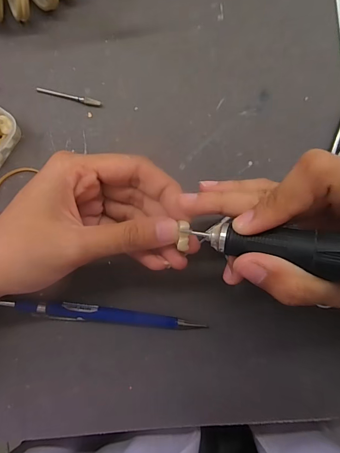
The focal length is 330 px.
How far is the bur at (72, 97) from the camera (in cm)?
23.7
